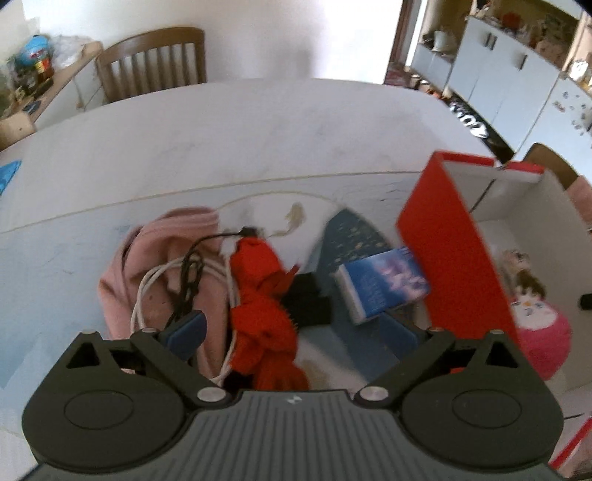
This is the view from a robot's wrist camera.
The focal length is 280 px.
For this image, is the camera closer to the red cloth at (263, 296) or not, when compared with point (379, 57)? yes
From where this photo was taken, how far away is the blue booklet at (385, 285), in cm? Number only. 22.0
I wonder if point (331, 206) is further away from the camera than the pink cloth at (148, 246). yes
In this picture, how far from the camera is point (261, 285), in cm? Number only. 20.4
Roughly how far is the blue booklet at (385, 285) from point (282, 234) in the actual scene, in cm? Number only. 11.3
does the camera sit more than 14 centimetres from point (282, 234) yes
